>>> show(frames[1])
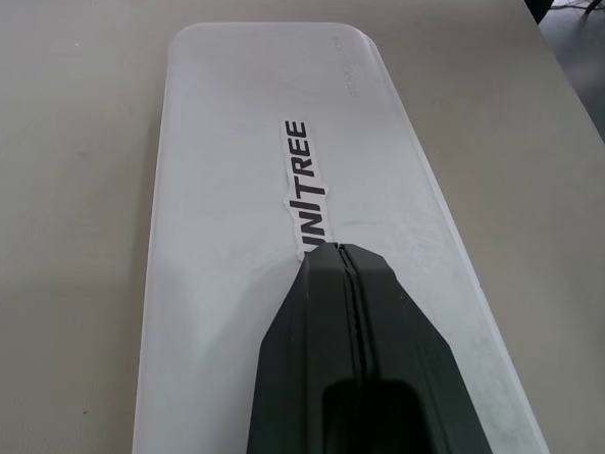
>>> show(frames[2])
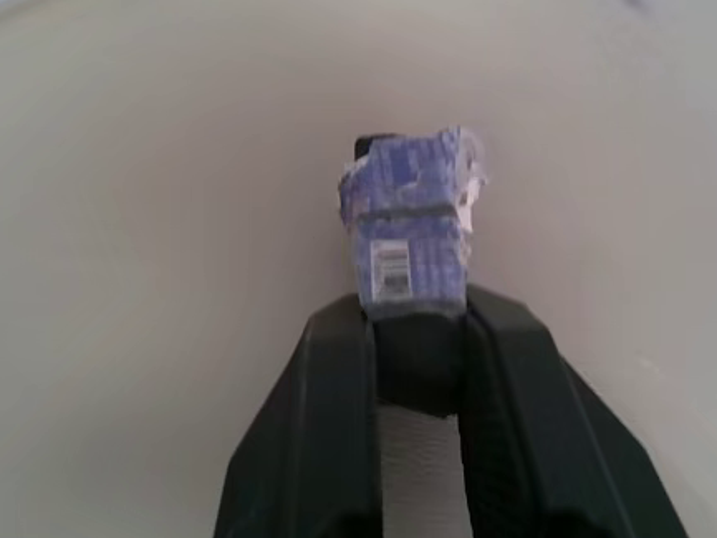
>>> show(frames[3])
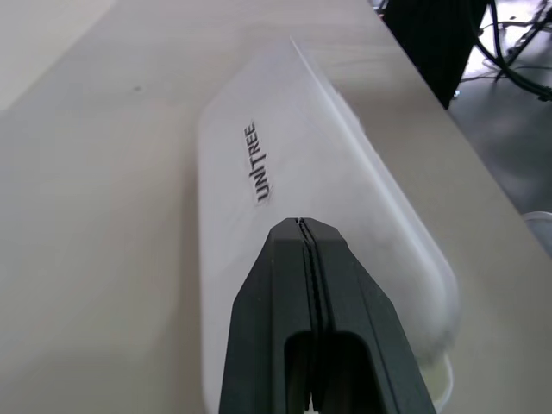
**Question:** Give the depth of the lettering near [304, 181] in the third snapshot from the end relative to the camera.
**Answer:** 119 millimetres

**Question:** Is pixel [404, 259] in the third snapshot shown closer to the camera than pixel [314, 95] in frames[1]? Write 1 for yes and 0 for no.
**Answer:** 1

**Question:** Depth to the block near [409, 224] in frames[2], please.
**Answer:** 91 millimetres

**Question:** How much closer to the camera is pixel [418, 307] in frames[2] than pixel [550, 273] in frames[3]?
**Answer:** 87 millimetres

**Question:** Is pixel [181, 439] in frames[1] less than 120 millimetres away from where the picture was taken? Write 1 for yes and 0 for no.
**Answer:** 1

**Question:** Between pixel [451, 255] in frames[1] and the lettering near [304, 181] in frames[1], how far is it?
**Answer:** 46 millimetres

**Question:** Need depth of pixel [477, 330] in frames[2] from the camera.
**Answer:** 79 millimetres

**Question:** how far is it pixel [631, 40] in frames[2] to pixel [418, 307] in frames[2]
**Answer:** 100 millimetres

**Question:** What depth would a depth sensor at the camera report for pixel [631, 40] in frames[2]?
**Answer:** 147 millimetres

